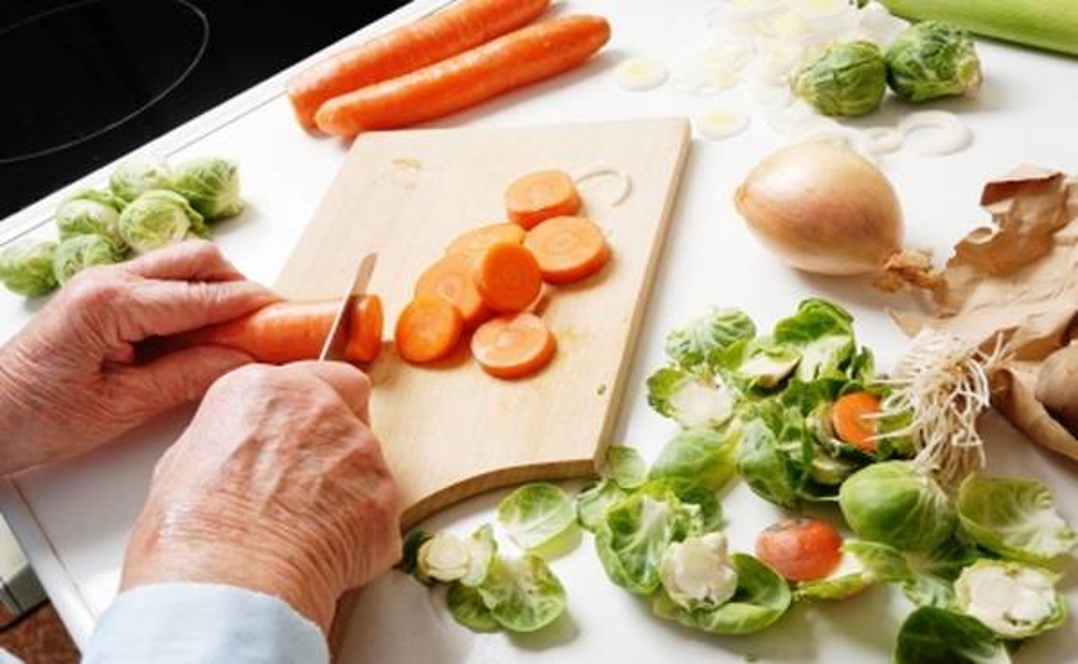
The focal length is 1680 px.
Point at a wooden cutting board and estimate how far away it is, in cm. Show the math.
Pixel: (586, 316)
Opposite edges: (450, 503), (525, 130)
Apparent span = sqrt((525 - 450)**2 + (503 - 130)**2) = 380 px
Real span ~ 19.1 cm
Depth = focal length * real span / apparent span = 1680 * 19.1 / 380 = 84.4 cm
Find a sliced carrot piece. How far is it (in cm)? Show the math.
Pixel: (800, 548)
Opposite edges: (757, 546), (841, 550)
Apparent span = sqrt((841 - 757)**2 + (550 - 546)**2) = 84 px
Real span ~ 3.4 cm
Depth = focal length * real span / apparent span = 1680 * 3.4 / 84 = 68.0 cm
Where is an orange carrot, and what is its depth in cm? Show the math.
Pixel: (466, 78)
Opposite edges: (318, 124), (609, 27)
Apparent span = sqrt((609 - 318)**2 + (124 - 27)**2) = 307 px
Real span ~ 18.5 cm
Depth = focal length * real span / apparent span = 1680 * 18.5 / 307 = 101.2 cm
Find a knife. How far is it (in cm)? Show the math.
Pixel: (345, 311)
Opposite edges: (324, 361), (371, 253)
Apparent span = sqrt((371 - 324)**2 + (361 - 253)**2) = 118 px
Real span ~ 5.5 cm
Depth = focal length * real span / apparent span = 1680 * 5.5 / 118 = 78.3 cm
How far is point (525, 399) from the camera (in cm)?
77.9
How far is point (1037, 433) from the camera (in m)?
0.71
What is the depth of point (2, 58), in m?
1.28
